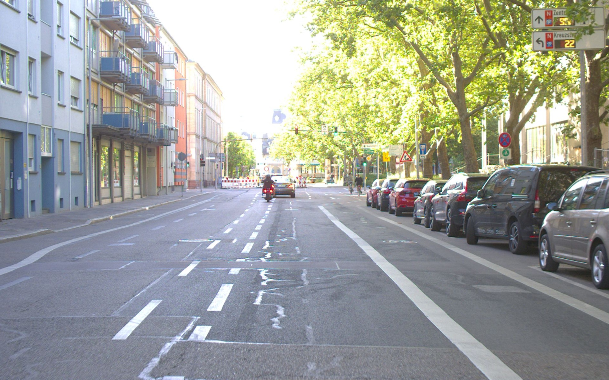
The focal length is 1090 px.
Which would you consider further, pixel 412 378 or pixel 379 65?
pixel 379 65

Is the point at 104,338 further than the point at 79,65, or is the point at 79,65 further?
the point at 79,65

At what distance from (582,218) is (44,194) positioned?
2716 cm

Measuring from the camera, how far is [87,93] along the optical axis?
159ft

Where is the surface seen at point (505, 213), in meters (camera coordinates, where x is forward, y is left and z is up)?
(22.08, -4.13, -0.55)

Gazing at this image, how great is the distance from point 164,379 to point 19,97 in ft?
98.3

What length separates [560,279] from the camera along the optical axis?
52.4 feet

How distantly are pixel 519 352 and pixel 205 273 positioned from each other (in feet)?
24.8

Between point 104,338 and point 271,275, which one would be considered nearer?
point 104,338

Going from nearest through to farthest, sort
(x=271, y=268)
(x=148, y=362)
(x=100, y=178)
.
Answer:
(x=148, y=362) → (x=271, y=268) → (x=100, y=178)

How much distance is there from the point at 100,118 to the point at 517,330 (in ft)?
140

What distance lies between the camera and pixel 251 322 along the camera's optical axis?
10862 millimetres

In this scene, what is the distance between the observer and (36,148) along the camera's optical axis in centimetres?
3839

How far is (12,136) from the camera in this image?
113 feet

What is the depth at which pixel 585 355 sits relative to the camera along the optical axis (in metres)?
9.24

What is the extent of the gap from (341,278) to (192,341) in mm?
5820

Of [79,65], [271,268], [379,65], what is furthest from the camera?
[379,65]

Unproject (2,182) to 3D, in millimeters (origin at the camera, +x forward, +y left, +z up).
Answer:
(34397, 9484, 121)

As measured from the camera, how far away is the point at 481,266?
1772 centimetres

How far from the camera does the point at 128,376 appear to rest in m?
8.04

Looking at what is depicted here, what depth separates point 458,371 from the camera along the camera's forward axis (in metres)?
8.18

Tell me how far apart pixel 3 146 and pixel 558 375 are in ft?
94.1

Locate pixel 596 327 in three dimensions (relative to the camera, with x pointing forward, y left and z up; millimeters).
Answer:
(10925, -2954, -1411)
